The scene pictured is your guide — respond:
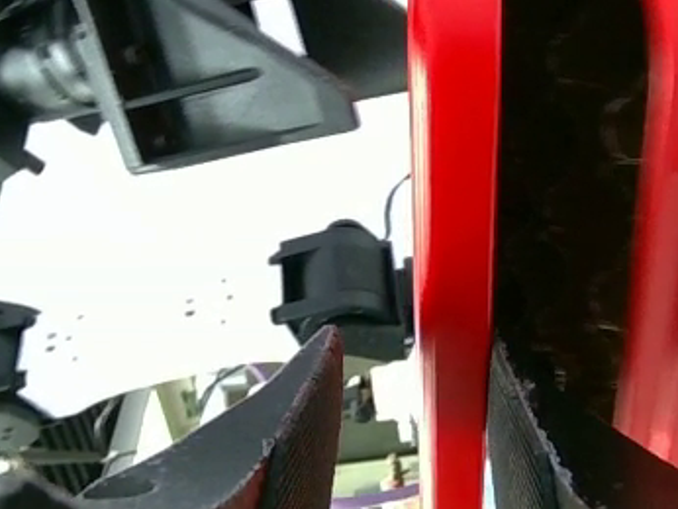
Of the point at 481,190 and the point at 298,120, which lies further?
the point at 298,120

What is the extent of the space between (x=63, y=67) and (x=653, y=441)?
283 millimetres

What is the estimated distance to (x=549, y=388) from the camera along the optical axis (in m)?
0.109

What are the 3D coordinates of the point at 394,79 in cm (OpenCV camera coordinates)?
(2.4, -7.4, 32.4)

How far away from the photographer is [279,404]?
0.105 meters

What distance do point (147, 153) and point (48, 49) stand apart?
0.098 metres

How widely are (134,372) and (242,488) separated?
1.630 ft

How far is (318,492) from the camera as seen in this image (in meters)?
0.108

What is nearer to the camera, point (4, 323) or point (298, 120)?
point (298, 120)

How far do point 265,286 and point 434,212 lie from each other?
0.423 m

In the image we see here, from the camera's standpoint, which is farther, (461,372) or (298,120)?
(298,120)

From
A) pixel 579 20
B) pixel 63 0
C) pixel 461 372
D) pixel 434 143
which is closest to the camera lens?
pixel 434 143

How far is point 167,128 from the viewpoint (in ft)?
0.888

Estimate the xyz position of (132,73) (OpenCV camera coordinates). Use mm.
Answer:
(-68, -60, 263)

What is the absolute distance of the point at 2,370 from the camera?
1.788 ft

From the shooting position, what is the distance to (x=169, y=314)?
549 mm

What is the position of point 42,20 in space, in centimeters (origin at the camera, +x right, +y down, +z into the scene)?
(-12.2, -9.7, 33.3)

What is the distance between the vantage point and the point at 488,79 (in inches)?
4.09

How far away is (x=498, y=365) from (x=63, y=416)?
49.9 cm

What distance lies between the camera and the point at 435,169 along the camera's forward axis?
11.2 cm

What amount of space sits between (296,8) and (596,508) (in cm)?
29.8

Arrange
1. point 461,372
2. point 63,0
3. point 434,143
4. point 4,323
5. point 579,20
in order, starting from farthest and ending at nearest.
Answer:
1. point 4,323
2. point 63,0
3. point 579,20
4. point 461,372
5. point 434,143

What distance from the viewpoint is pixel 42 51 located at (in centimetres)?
33.4
